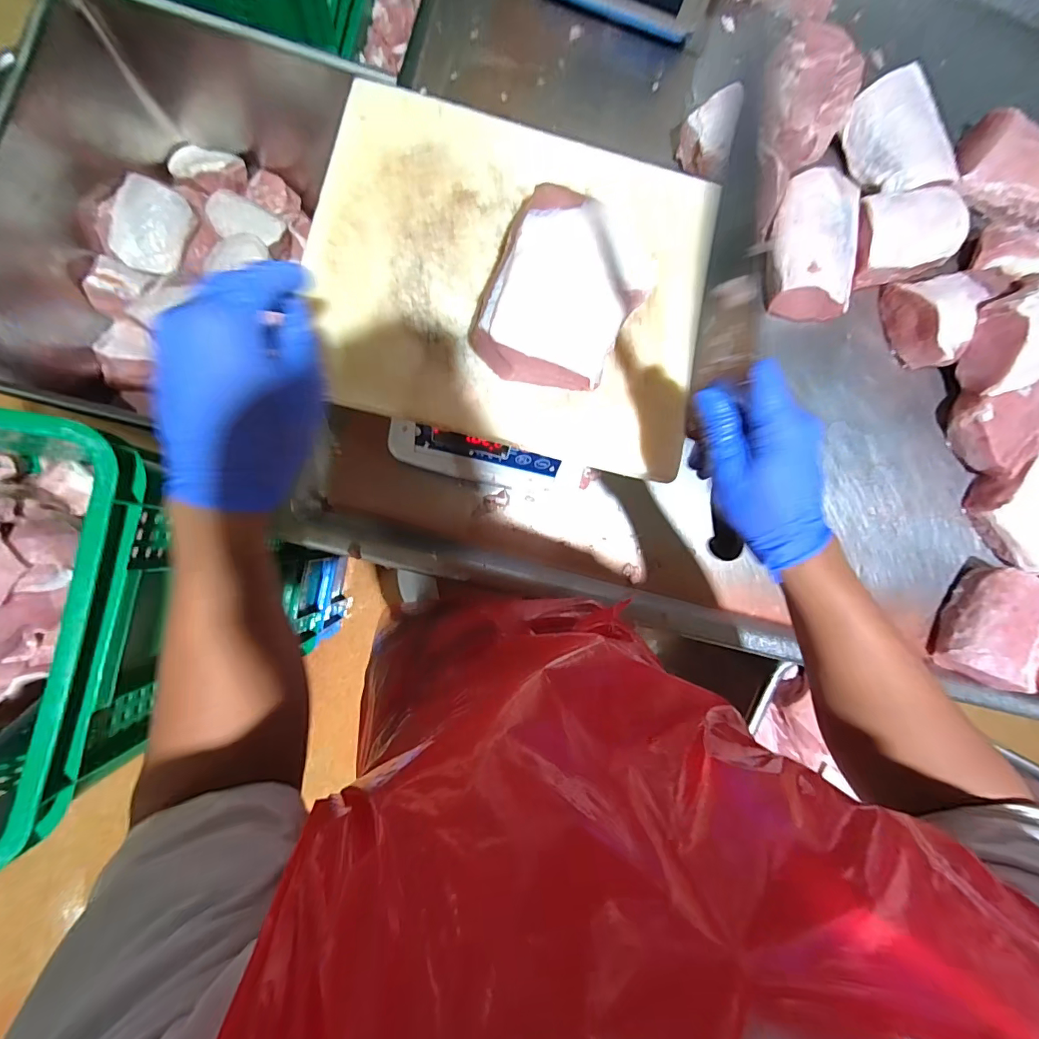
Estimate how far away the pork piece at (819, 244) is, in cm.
64.4
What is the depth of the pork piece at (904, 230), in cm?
66.1
